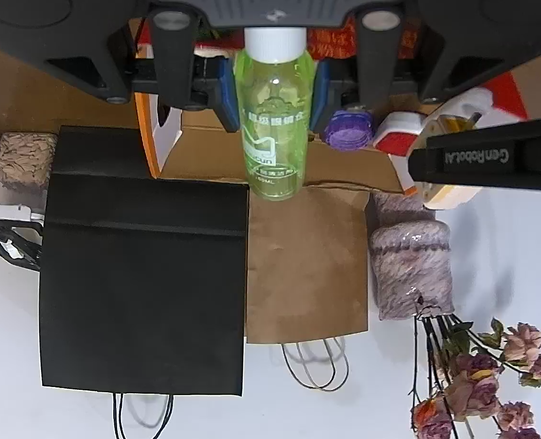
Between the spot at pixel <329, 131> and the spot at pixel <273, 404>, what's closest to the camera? The spot at pixel <329, 131> is closer to the camera.
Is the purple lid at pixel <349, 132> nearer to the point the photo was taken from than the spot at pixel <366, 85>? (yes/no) No.
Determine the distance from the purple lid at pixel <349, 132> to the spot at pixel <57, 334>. About 40.5 centimeters.
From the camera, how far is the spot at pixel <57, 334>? Close to 33.8 centimeters.
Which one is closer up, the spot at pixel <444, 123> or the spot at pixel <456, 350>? The spot at pixel <444, 123>.
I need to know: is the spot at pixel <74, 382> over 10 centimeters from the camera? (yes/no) Yes.
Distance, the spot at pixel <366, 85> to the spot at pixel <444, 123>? It's about 8.0 centimeters.
